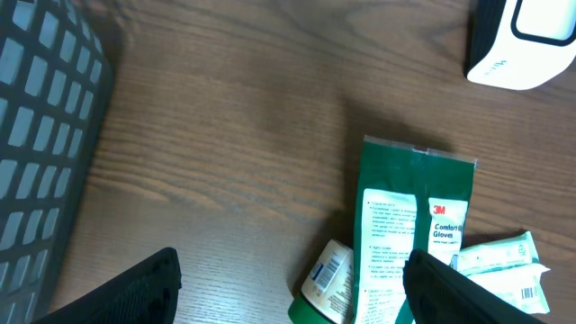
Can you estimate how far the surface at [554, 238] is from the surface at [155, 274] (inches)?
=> 17.1 inches
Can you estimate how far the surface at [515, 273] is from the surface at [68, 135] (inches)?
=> 18.0 inches
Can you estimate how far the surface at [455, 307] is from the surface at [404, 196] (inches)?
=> 7.6 inches
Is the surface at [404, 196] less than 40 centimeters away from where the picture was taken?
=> Yes
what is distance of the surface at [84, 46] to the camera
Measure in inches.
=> 9.7 inches
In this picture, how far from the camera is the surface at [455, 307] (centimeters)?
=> 6.8 centimeters
